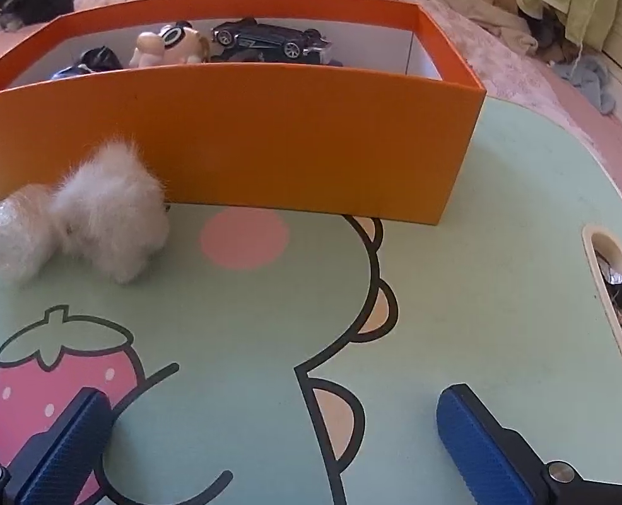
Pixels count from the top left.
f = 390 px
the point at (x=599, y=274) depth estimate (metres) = 0.158
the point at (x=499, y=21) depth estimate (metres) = 0.801
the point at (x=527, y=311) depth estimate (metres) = 0.142
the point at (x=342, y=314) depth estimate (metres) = 0.136
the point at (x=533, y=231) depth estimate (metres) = 0.174
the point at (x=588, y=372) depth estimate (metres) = 0.126
